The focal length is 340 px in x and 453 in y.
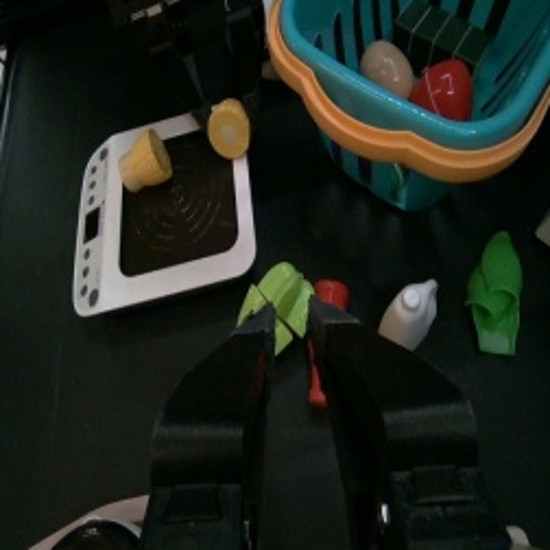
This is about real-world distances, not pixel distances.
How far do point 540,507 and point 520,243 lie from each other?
15.5 centimetres

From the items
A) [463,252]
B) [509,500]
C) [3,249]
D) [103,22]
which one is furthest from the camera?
[103,22]

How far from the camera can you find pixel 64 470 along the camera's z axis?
0.902 feet

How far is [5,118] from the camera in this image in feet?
1.436

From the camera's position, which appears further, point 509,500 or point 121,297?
point 121,297

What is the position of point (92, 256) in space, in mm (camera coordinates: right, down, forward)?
(-170, -13, 320)

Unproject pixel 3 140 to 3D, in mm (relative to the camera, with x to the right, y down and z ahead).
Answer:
(-339, -126, 425)

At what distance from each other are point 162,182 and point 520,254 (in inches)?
12.83

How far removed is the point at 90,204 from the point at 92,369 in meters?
0.128

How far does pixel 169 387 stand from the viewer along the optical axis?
28.7cm

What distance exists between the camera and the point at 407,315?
23.6 cm

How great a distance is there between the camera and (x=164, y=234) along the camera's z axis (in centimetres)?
31.4

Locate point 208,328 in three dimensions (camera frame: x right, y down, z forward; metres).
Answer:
(-0.058, 0.035, 0.301)

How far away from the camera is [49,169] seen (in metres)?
0.397

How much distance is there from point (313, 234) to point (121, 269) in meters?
0.176

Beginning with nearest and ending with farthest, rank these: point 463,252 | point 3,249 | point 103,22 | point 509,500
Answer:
point 509,500 → point 463,252 → point 3,249 → point 103,22

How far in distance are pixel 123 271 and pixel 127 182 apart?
0.063 metres

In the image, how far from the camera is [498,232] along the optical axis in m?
0.295

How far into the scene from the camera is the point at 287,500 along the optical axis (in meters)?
0.246

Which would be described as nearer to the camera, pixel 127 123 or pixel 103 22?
pixel 127 123

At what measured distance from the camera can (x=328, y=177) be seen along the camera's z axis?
0.339 metres

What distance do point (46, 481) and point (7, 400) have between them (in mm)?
74

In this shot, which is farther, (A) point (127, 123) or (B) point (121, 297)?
(A) point (127, 123)
